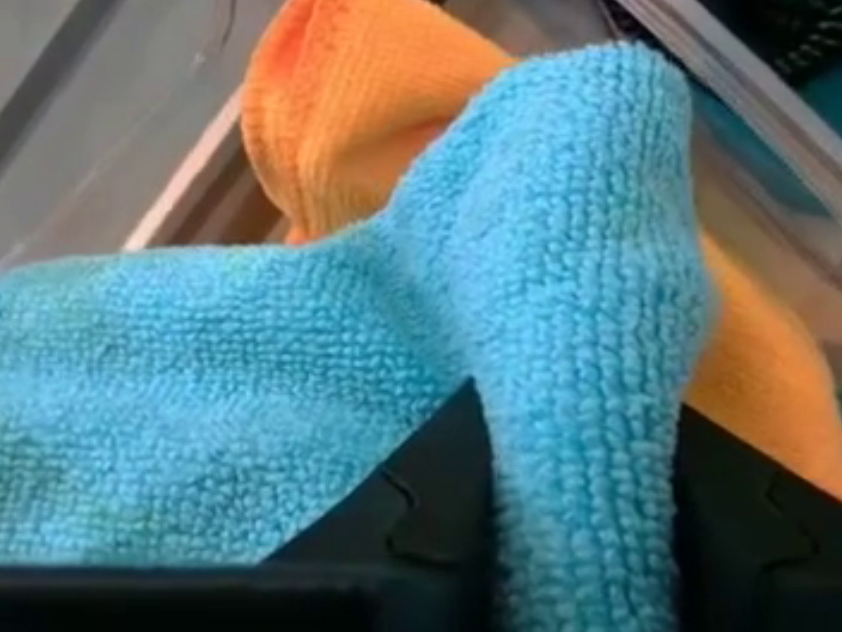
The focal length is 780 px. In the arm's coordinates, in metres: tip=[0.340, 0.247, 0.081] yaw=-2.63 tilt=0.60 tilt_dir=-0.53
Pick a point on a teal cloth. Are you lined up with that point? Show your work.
Teal cloth: pixel (182, 389)
Where the gripper would land if lowered straight down: (646, 396)
Error right in the picture ~ -0.050 m
Error up in the picture ~ 0.001 m
Picture right, in the arm's axes = (cos(yaw), sin(yaw)) = (cos(-2.63), sin(-2.63)) = (-0.872, -0.490)
Picture up, in the arm's axes = (-sin(yaw), cos(yaw)) = (0.490, -0.872)
Move = error right * picture right + error up * picture up = -0.050 * (-0.872, -0.490) + 0.001 * (0.490, -0.872) = (0.044, 0.024) m
Target = tip + move = (0.340, 0.247) + (0.044, 0.024) = (0.384, 0.271) m
Length of the move = sqrt(0.044**2 + 0.024**2) = 0.050 m
Lined up (within 0.02 m)? 0.050 >= 0.02, so no
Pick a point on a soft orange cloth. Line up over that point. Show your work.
Soft orange cloth: pixel (369, 68)
Where the gripper would land if lowered straight down: (646, 396)
Error right in the picture ~ -0.032 m
Error up in the picture ~ 0.055 m
Picture right, in the arm's axes = (cos(yaw), sin(yaw)) = (cos(-2.63), sin(-2.63)) = (-0.872, -0.490)
Picture up, in the arm's axes = (-sin(yaw), cos(yaw)) = (0.490, -0.872)
Move = error right * picture right + error up * picture up = -0.032 * (-0.872, -0.490) + 0.055 * (0.490, -0.872) = (0.055, -0.032) m
Target = tip + move = (0.340, 0.247) + (0.055, -0.032) = (0.395, 0.215) m
Length of the move = sqrt(0.055**2 + (-0.032)**2) = 0.064 m
Lined up to begin with (within 0.02 m)? 0.064 >= 0.02, so no
